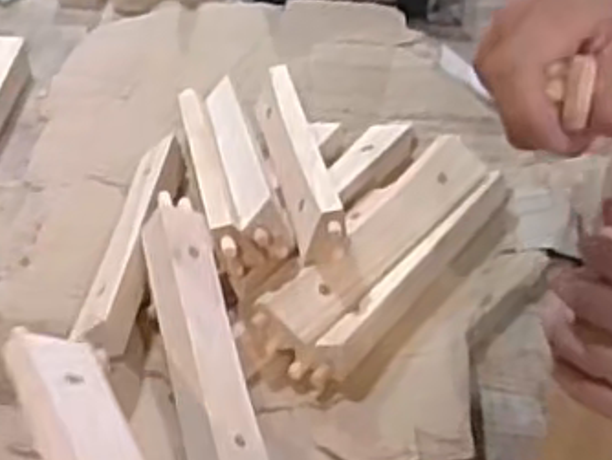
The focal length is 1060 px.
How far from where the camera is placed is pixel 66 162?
93.4 centimetres

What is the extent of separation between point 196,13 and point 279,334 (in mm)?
487

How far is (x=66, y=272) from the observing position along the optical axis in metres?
0.82

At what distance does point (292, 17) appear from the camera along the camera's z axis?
3.642 ft

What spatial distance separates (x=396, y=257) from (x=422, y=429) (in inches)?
5.72

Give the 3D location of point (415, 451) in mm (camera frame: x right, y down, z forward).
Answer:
(68, 141, 689)

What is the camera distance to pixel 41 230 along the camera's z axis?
0.87 metres

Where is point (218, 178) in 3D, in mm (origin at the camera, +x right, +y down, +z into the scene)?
(-68, -40, 827)

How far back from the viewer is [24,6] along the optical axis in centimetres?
114.8

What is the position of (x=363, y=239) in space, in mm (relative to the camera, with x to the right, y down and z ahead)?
(42, 7, 809)

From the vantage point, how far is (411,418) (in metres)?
0.71

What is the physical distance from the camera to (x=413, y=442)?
69.4 centimetres

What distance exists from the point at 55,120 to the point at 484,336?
44.9 cm

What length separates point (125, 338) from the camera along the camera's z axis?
0.73m

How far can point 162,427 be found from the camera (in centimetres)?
70.7
